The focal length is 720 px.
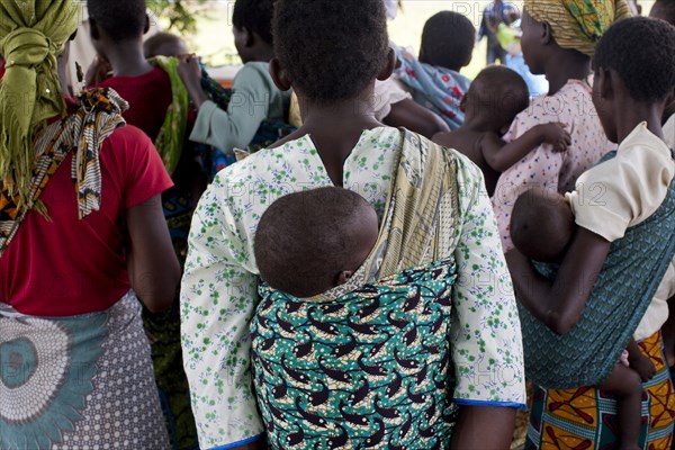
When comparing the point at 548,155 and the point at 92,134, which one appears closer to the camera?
the point at 92,134

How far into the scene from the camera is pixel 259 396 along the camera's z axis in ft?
4.66

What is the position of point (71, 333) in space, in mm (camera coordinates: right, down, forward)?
(-689, 281, 1877)

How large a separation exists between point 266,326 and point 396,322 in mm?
248

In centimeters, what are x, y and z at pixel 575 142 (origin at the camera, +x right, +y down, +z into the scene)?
(80, -28, 245)

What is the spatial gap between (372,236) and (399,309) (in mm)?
163

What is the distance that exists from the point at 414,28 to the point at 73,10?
7319mm

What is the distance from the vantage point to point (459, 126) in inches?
129

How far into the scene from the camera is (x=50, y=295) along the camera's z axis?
6.06 ft

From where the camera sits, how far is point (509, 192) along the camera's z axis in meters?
2.52

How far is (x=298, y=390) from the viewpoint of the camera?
134 cm

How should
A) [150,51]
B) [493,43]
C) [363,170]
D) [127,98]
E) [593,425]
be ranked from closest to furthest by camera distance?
[363,170], [593,425], [127,98], [150,51], [493,43]

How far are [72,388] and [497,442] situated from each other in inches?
43.3

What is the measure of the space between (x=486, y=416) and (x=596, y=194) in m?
0.72

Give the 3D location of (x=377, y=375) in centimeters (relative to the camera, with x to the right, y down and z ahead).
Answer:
(7, 27, 131)

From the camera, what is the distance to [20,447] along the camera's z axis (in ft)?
6.14

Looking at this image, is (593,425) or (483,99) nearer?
(593,425)

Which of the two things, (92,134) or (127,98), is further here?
(127,98)

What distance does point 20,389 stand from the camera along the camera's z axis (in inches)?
73.0

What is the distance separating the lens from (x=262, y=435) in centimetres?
147

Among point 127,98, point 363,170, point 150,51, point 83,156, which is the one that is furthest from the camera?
point 150,51

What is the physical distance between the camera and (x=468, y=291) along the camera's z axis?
1391mm

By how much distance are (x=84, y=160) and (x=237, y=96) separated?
0.98m
